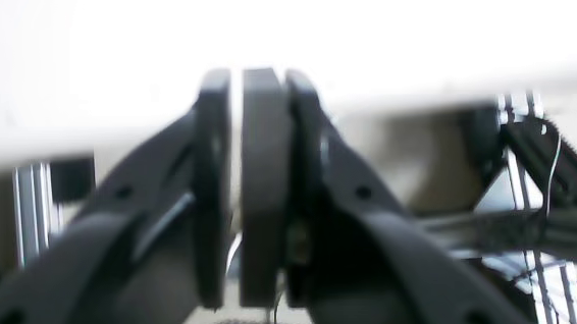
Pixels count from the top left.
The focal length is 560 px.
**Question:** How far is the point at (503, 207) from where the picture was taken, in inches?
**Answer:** 34.2 in, roughly.

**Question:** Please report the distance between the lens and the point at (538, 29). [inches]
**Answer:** Roughly 6.3 in.

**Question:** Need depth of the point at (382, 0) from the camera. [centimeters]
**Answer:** It's roughly 16.5 cm from the lens.

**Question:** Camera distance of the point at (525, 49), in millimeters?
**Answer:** About 160 mm from the camera.

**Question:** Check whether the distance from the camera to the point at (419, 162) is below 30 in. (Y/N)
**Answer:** N

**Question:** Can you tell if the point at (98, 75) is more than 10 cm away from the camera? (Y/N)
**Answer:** Y

